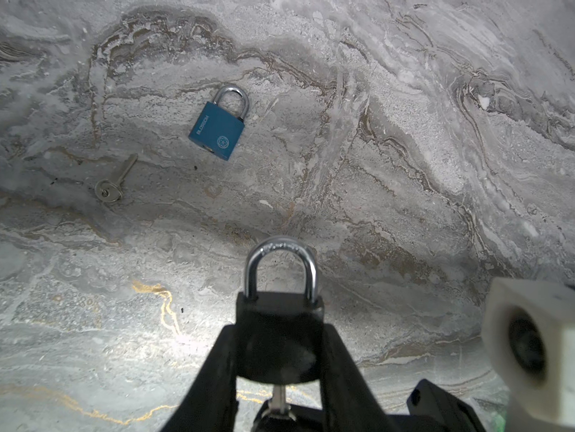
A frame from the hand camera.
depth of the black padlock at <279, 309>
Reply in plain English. I'd say 0.084 m.
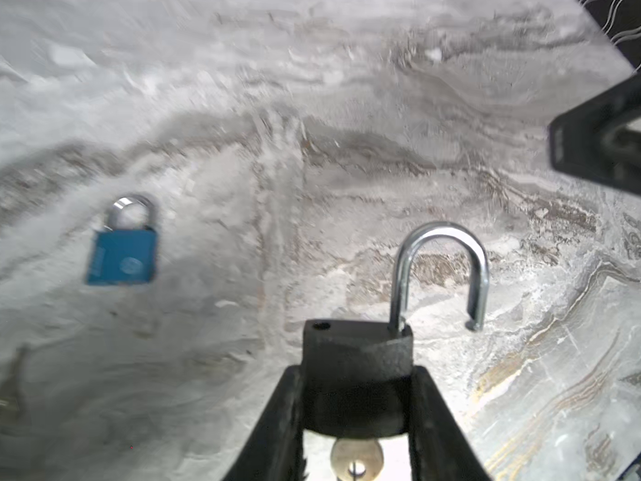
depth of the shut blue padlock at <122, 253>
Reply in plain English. I'd say 0.230 m.
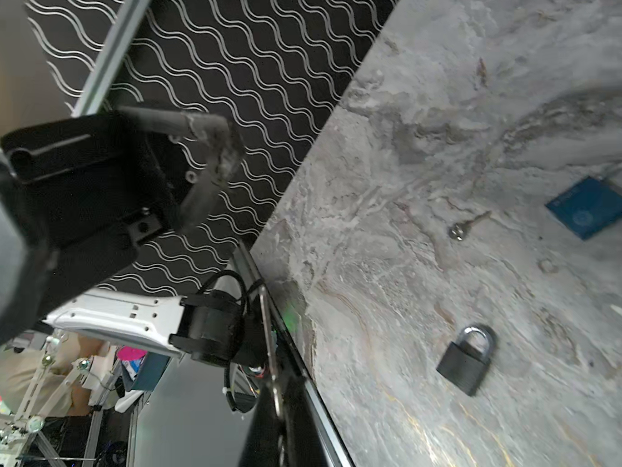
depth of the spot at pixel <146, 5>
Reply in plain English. I'd say 0.465 m.
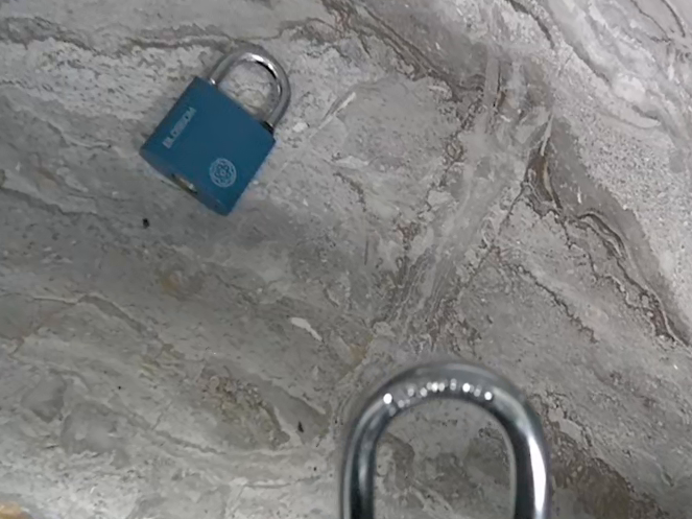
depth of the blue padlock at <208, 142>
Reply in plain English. I'd say 0.271 m.
